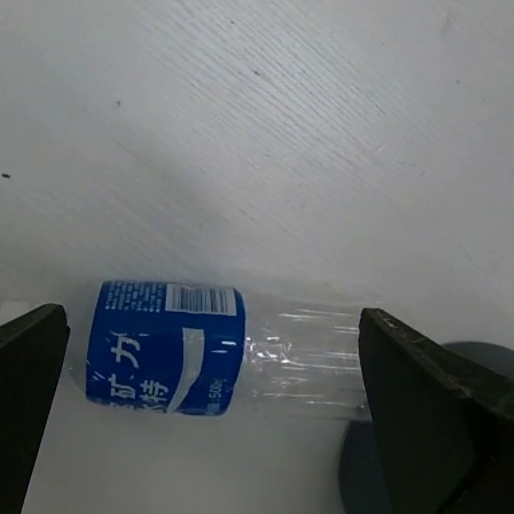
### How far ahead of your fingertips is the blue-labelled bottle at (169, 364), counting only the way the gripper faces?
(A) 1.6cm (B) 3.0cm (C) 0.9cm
B

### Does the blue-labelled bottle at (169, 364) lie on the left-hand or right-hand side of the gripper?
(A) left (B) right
A

